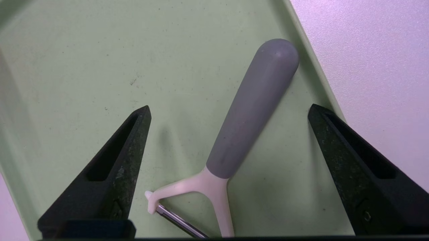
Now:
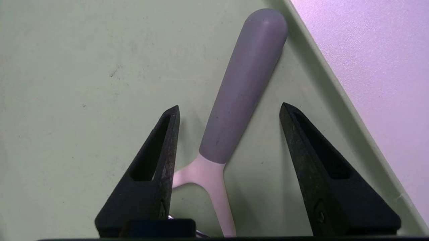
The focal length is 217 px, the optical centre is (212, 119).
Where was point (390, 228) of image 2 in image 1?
on the gripper
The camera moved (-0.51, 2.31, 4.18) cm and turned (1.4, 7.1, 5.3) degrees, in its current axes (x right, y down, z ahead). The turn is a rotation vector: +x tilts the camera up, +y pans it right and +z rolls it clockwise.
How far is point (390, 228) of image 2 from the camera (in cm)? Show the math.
Same point in image 1: it moves with the camera, so can't triangulate
Depth by eye ≈ 6.2 cm
